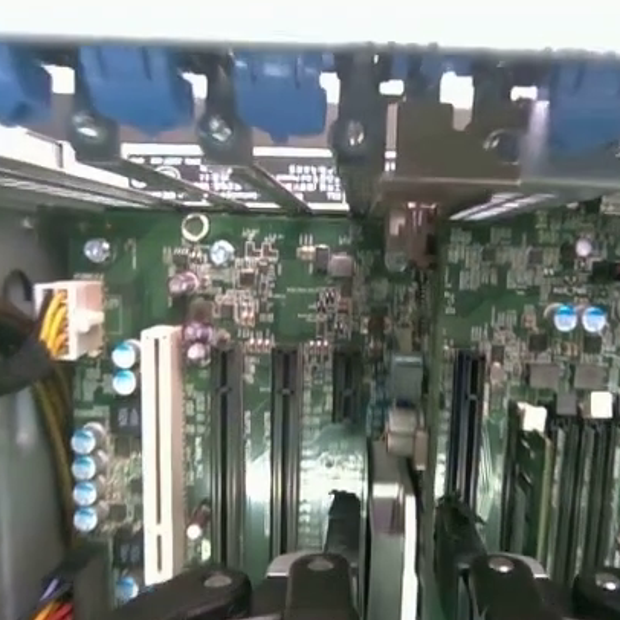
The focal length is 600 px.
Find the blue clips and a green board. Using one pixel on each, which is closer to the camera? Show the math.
Blue clips: pixel (133, 80), depth ≈ 7.7 cm
Green board: pixel (264, 278), depth ≈ 20.2 cm
Comparison: 7.7 < 20.2
Answer: blue clips
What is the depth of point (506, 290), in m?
0.20
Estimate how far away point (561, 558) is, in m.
0.21
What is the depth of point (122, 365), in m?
0.20
